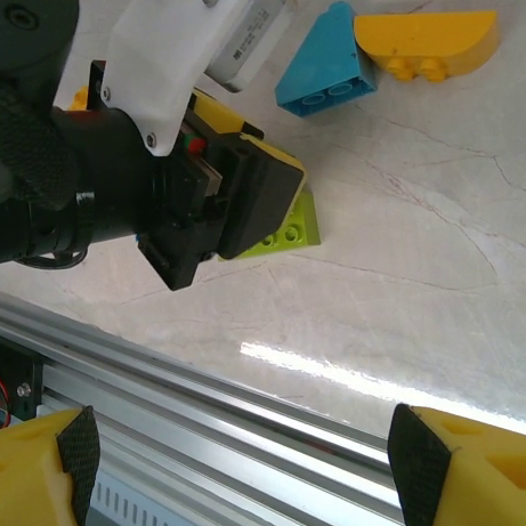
Which is more close to camera, the small green lego at pixel (298, 232) or the yellow lego at pixel (439, 46)?
yellow lego
How wide does the yellow lego at pixel (439, 46) measure? Measure in centimeters. Leave out the unit.
2.9
I'd like the distance from the camera to the blue lego at pixel (330, 72). Measure in centimeters. Leave out the unit.
23.0
How long is the yellow lego at pixel (439, 46) please? Measure in centimeters. Leave out the unit.
6.2
